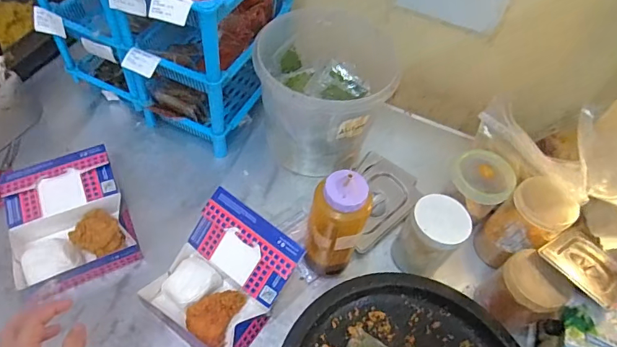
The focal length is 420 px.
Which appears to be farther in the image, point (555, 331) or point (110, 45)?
point (110, 45)

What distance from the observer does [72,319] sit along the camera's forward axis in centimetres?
64.5

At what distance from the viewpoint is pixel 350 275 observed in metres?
0.759

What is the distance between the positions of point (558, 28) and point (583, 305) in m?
0.521

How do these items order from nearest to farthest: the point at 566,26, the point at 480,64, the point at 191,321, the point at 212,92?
the point at 191,321
the point at 212,92
the point at 566,26
the point at 480,64

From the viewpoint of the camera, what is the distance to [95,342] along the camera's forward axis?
63.3cm

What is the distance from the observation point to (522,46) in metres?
0.877

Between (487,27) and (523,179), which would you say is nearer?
(523,179)

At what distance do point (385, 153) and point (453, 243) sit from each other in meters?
0.371

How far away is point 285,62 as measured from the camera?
829mm

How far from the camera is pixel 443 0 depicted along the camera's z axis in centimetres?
86.3

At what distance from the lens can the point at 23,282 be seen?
24.57 inches

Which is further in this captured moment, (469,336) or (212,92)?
(212,92)

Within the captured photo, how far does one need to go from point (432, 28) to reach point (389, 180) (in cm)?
35.7

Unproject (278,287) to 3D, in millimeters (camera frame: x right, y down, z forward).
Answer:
(-46, 169, 626)

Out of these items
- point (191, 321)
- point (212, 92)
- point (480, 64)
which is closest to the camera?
point (191, 321)

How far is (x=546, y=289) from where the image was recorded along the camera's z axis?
24.64 inches

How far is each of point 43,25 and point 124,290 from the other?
507 millimetres

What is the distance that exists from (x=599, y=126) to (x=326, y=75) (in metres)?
0.521

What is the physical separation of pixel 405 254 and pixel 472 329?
0.149 m

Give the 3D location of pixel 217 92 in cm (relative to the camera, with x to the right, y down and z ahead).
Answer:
(-15.7, -14.0, 71.5)

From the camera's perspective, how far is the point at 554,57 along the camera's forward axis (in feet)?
2.867

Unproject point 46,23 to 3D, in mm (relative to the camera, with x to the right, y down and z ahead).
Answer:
(-483, -276, 752)
